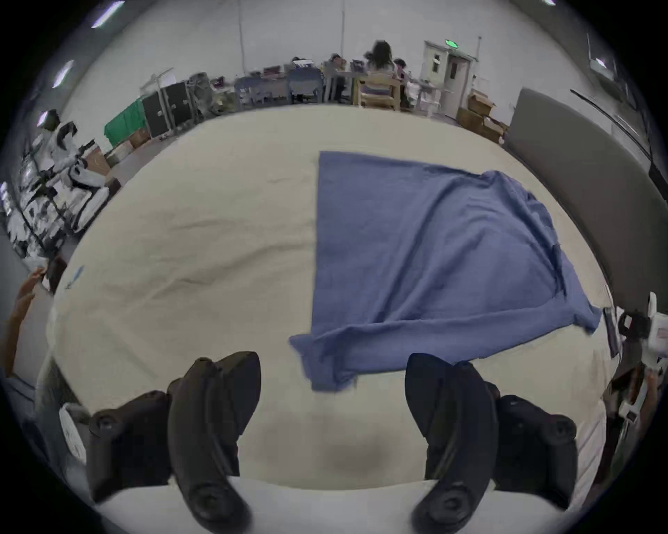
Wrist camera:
Is the point at <288, 420> farther from the camera than the point at <216, 289>, or is it the other way around?
Answer: The point at <216, 289>.
Is it the point at <480, 145> or the point at <473, 158> that's farther from the camera?
Answer: The point at <480, 145>.
Depth reading at the point at <417, 219>? Roughly is fine.
Answer: 12 inches.
The point at <444, 258> vs the point at <262, 415>, which is nearer the lens?
Answer: The point at <262, 415>.
